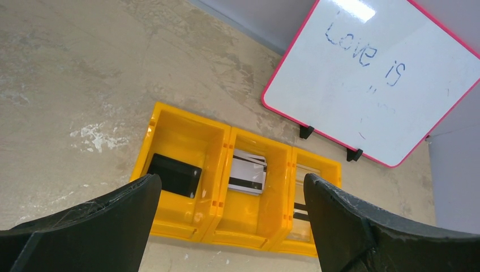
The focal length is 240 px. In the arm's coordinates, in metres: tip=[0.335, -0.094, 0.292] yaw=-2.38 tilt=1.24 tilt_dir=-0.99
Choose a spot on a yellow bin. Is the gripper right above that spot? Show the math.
Yellow bin: pixel (249, 226)
Where the gripper would land: (158, 210)
Gap right in the picture ≈ 0.160 m
Gap up in the picture ≈ -0.022 m
Picture right, in the arm's axes = (cos(yaw), sin(yaw)) = (cos(-2.38), sin(-2.38)) = (-0.724, -0.690)
Picture up, in the arm's axes = (-sin(yaw), cos(yaw)) = (0.690, -0.724)
Move = gap right × picture right + gap up × picture up = 0.160 × (-0.724, -0.690) + (-0.022) × (0.690, -0.724) = (-0.131, -0.094) m
New position = tip + move = (0.335, -0.094) + (-0.131, -0.094) = (0.204, -0.188) m
Length of the move = √((-0.131)² + (-0.094)²) = 0.161 m
Lined up (within 0.02 m)? 0.161 ≥ 0.02, so no
